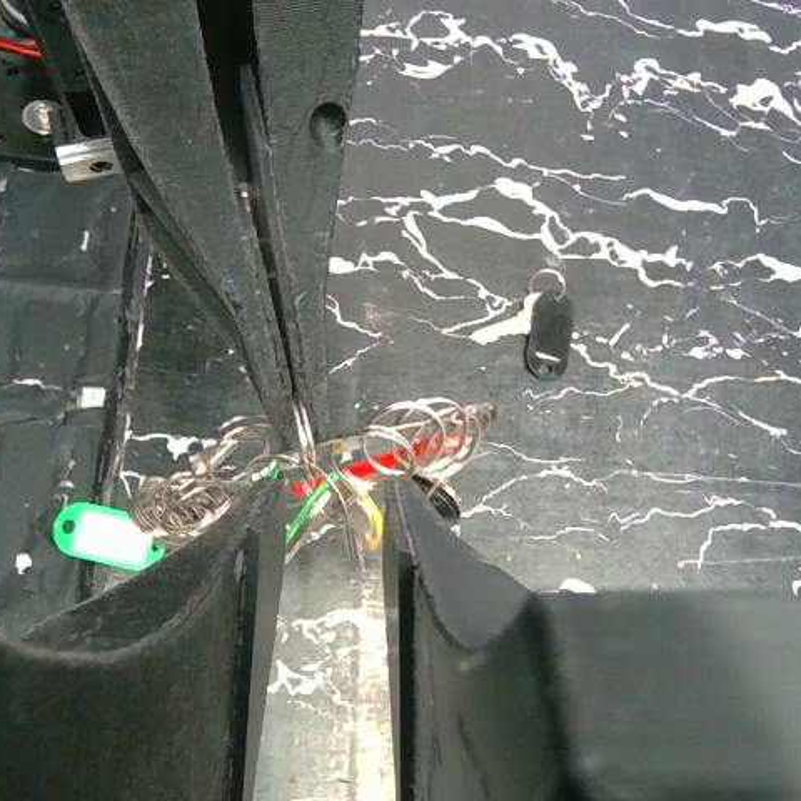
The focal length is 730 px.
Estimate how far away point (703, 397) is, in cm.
37.0
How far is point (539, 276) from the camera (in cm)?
37.7
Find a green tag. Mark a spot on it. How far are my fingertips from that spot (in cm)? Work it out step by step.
Where the fingertips would meet: pixel (330, 493), depth ≈ 14.9 cm
Green tag: pixel (99, 534), depth ≈ 29.6 cm
Forward = object depth - fingertip depth = 29.6 - 14.9 = 14.7 cm
Right of the fingertips ≈ -10.2 cm
Down from the fingertips ≈ 3.4 cm
Total distance = √(forward² + right² + down²) = √(14.7² + (-10.2)² + 3.4²) = 18.2 cm
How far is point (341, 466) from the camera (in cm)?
19.2
